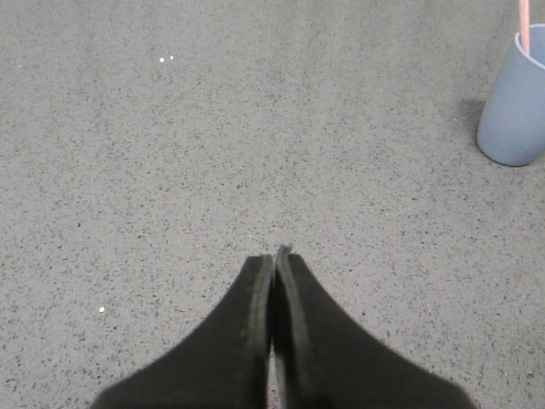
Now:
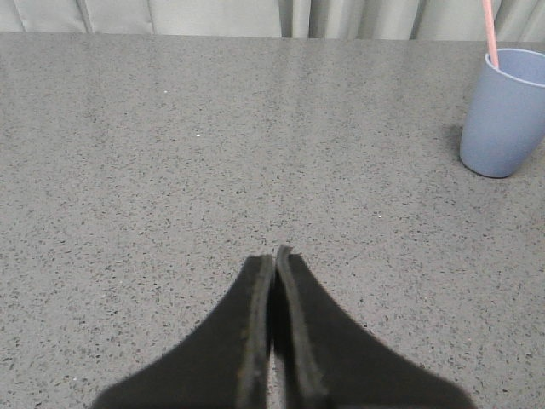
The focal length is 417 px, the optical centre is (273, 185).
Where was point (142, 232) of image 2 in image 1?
[140, 235]
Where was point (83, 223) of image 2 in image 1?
[79, 225]
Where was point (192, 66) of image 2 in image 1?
[190, 25]
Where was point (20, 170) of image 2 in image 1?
[11, 162]
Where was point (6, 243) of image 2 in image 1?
[2, 249]
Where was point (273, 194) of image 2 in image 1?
[276, 189]
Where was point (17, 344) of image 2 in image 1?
[19, 364]
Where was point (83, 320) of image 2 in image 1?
[83, 337]
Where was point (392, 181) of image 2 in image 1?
[403, 172]
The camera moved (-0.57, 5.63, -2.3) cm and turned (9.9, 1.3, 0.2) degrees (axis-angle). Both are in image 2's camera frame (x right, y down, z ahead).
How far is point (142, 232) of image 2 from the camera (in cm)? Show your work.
In image 1: (140, 235)
Lens distortion: small
Corrected for the turn = (140, 235) rotated by (-9.9, -1.3, -0.2) degrees = (125, 312)
Shift in y = 312 - 232 = 80 px
Pixels from centre = 312 - 185 = 127 px
Depth = (focal length * move down - pixels from centre * move ahead) / shift = (417 * 5.63 - 127 * (-2.3)) / 80 = (2347.71 - (-292.1)) / 80 = 2639.81 / 80 = 33.0 cm
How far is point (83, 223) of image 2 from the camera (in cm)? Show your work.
In image 1: (79, 225)
Lens distortion: small
Corrected for the turn = (79, 225) rotated by (-9.9, -1.3, -0.2) degrees = (61, 301)
Shift in y = 301 - 223 = 78 px
Pixels from centre = 301 - 185 = 116 px
Depth = (focal length * move down - pixels from centre * move ahead) / shift = (417 * 5.63 - 116 * (-2.3)) / 78 = (2347.71 - (-266.8)) / 78 = 2614.51 / 78 = 33.5 cm
